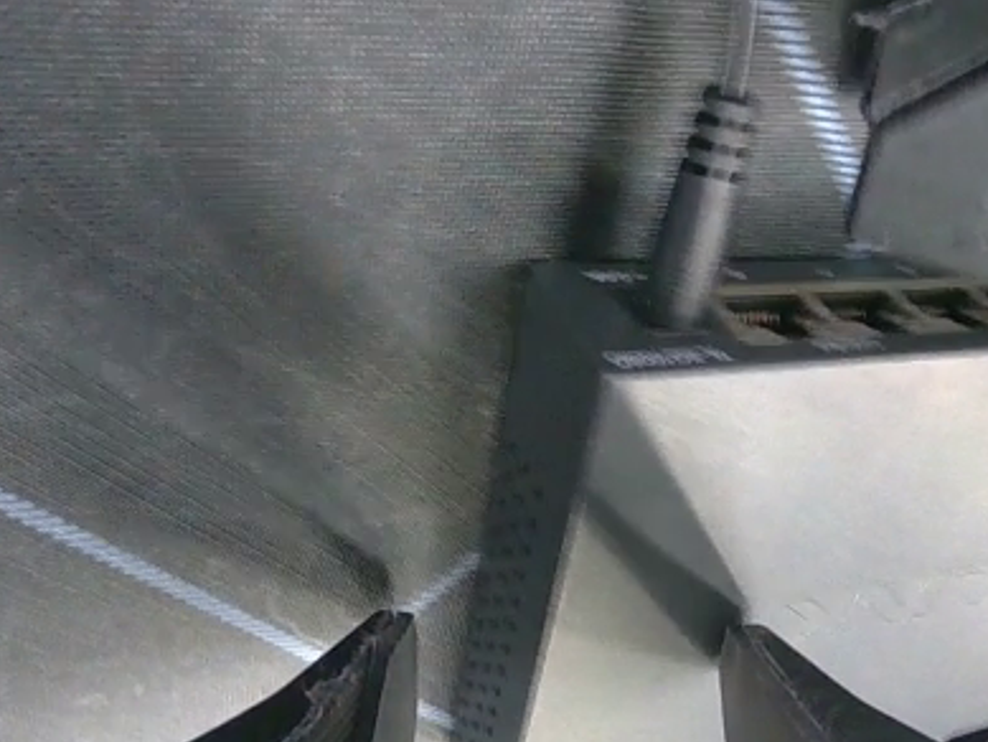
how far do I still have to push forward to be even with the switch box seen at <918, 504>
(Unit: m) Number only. 0.01
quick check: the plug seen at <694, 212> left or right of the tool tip right
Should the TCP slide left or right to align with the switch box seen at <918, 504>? right
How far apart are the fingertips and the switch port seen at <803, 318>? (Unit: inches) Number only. 2
